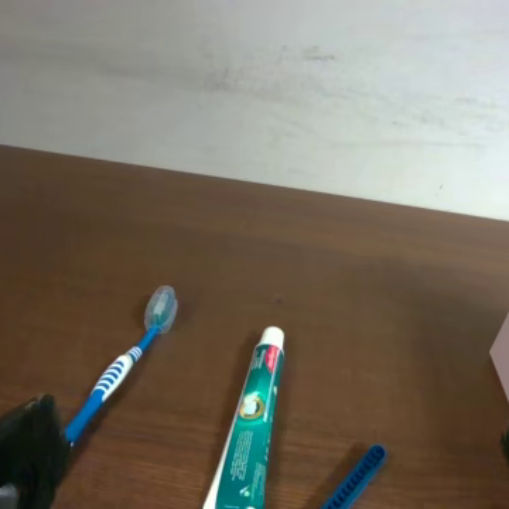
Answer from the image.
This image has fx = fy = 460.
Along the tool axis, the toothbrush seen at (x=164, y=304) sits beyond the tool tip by 22.9 centimetres.
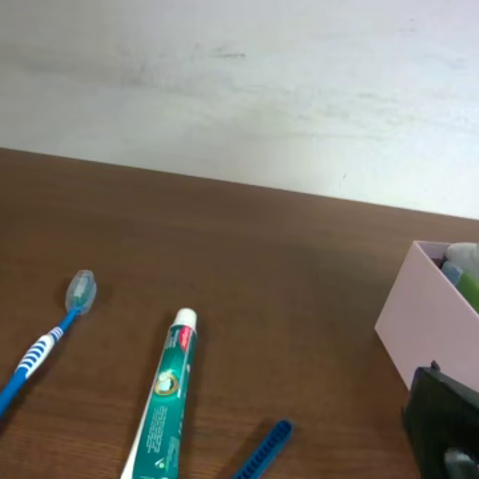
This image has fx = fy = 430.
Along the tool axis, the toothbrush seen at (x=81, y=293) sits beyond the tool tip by 22.3 centimetres.
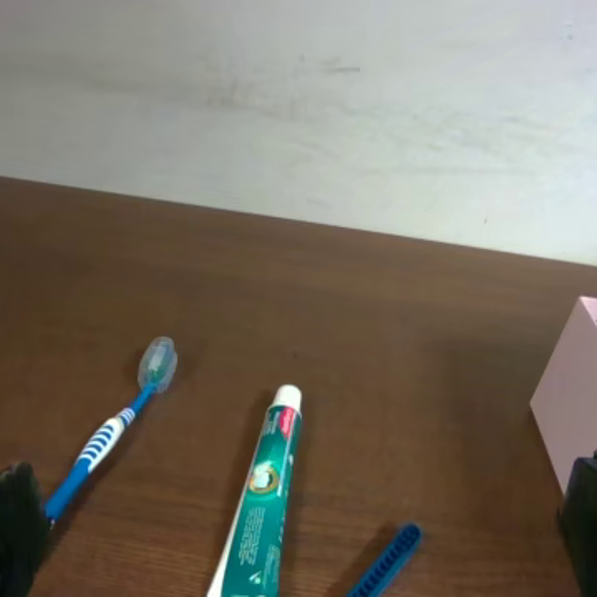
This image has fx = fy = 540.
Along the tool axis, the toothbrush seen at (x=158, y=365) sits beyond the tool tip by 22.3 centimetres.
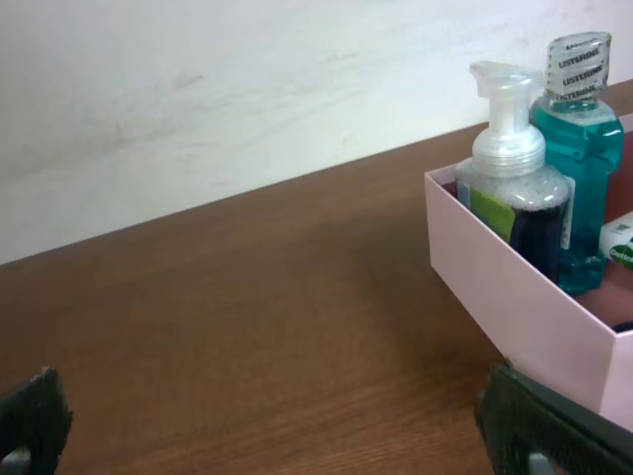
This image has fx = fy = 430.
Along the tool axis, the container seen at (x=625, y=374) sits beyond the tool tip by 7.0 centimetres.
